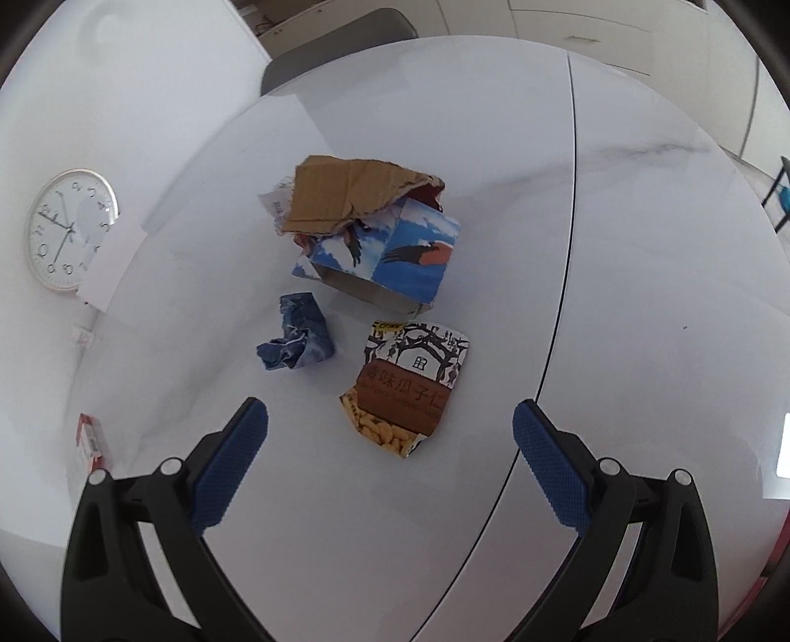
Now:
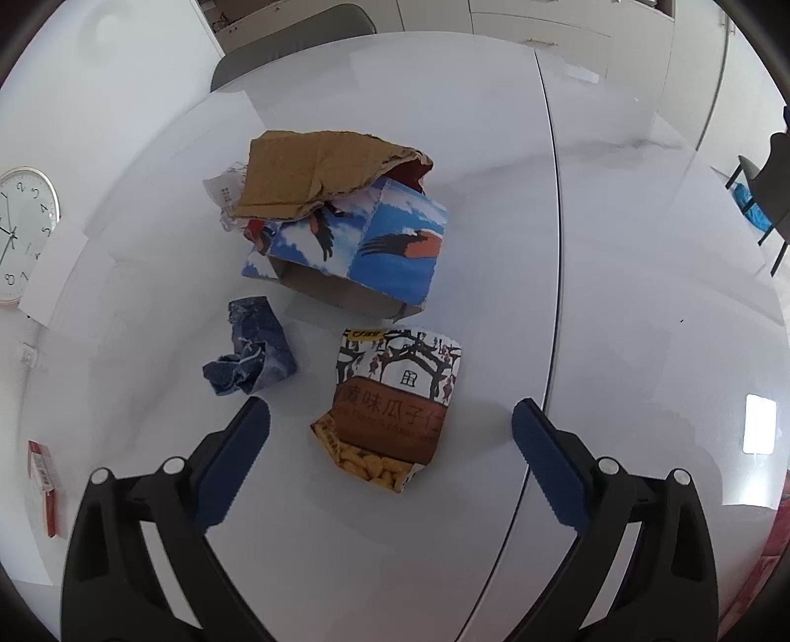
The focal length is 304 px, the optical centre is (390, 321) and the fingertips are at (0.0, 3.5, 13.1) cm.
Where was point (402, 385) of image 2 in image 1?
[414, 368]
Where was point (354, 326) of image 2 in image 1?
[382, 319]
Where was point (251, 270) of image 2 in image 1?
[300, 270]
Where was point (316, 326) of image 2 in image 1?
[353, 318]
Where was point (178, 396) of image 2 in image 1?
[234, 371]
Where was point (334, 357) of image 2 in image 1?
[363, 343]
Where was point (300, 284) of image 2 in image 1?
[339, 284]
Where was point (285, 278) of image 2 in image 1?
[327, 278]
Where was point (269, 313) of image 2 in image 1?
[314, 306]
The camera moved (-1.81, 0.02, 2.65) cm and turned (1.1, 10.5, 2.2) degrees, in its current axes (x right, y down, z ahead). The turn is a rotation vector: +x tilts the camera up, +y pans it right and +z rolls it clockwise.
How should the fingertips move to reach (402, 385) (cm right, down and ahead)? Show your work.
Same point in image 1: (414, 368)
Lens distortion: small
Without the rotation = (414, 368) rotated by (-1.1, -10.5, -2.2) degrees = (360, 374)
Disparity in x = 360 - 402 = -42 px
Pixels from centre = 360 - 390 = -30 px
Depth = (focal length * move right - pixels from centre * move ahead) / disparity = (304 * (-1.81) - (-30) * 2.65) / (-42) = (-550.24 - (-79.5)) / (-42) = -470.74 / (-42) = 11.2 cm
Right of the camera = (x - centre x) * depth / focal length = (402 - 390) * 11.2 / 304 = 0.4 cm
Down from the camera = (y - centre y) * depth / focal length = (385 - 321) * 11.2 / 304 = 2.4 cm
From the fingertips = (right, down, depth) - fingertips = (0.4, 2.4, 11.2) - (0.0, 3.5, 13.1) = (0.4, -1.1, -1.9) cm
Would closing now pinch that exact spot? maybe
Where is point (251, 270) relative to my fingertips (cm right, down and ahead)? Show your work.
Same point in image 1: (300, 270)
Lens distortion: too large to triangulate
Depth by eye ~ 13.6 cm
Right of the camera ~ -6.8 cm
Down from the camera ~ -2.5 cm
From the fingertips = (right, down, depth) - fingertips = (-6.8, -2.5, 13.6) - (0.0, 3.5, 13.1) = (-6.8, -6.0, 0.5) cm
Would closing now pinch that exact spot? no
